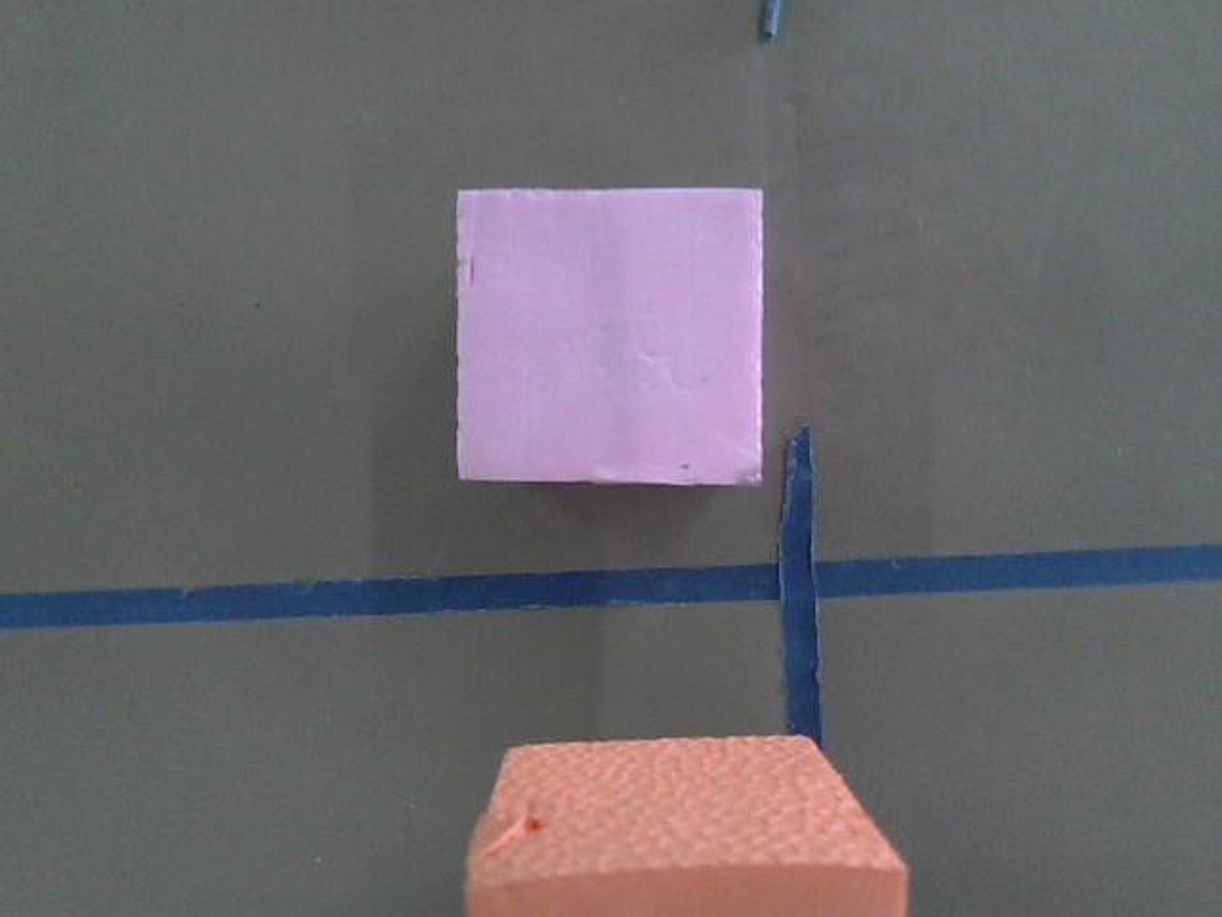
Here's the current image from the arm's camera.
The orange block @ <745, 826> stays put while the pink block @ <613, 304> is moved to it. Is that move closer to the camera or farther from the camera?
closer
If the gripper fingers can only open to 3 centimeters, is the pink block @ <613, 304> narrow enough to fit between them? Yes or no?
no
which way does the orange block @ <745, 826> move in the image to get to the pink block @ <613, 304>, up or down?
up
